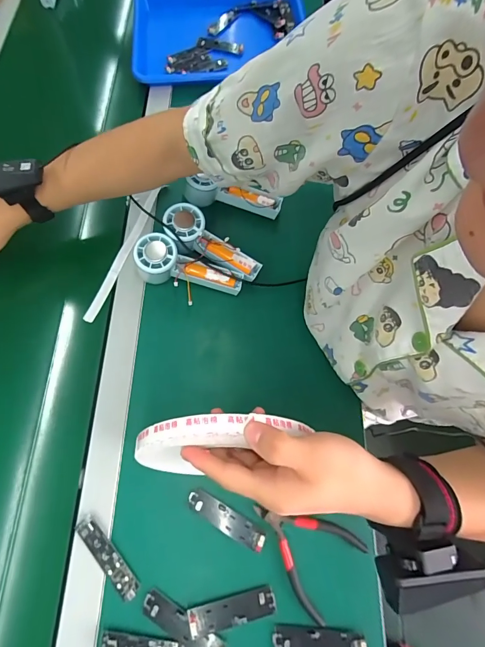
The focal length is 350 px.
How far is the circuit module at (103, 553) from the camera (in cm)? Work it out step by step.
Endpoints: (80, 519), (135, 596)
Physical size ~ 10.4 cm
Size in pixels = sqrt((135 - 80)**2 + (596 - 519)**2) = 95 px
Distance from the camera = focal length * physical size / size in pixels = 350 * 10.4 / 95 = 38.3 cm
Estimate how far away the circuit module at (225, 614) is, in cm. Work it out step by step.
Endpoints: (189, 626), (275, 597)
Physical size ~ 9.5 cm
Size in pixels = sqrt((275 - 189)**2 + (626 - 597)**2) = 91 px
Distance from the camera = focal length * physical size / size in pixels = 350 * 9.5 / 91 = 36.5 cm
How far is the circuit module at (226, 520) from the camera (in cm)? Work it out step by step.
Endpoints: (188, 496), (264, 544)
Physical size ~ 10.3 cm
Size in pixels = sqrt((264 - 188)**2 + (544 - 496)**2) = 90 px
Distance from the camera = focal length * physical size / size in pixels = 350 * 10.3 / 90 = 40.1 cm
